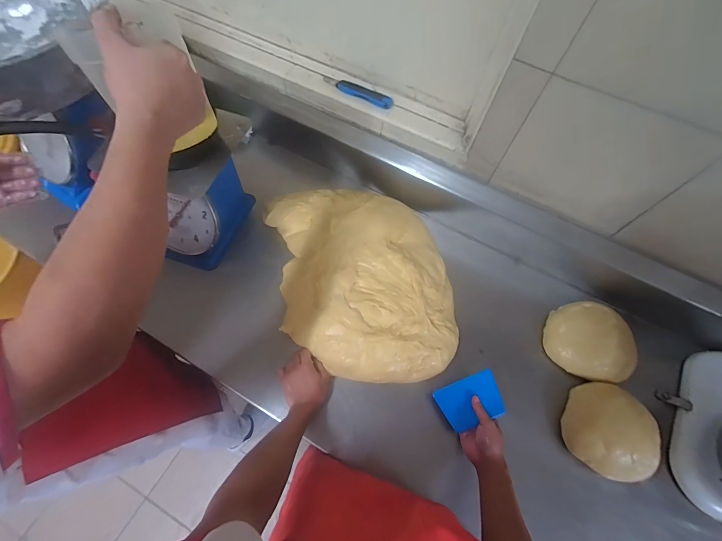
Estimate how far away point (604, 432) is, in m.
0.608
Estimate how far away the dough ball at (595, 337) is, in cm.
73.2
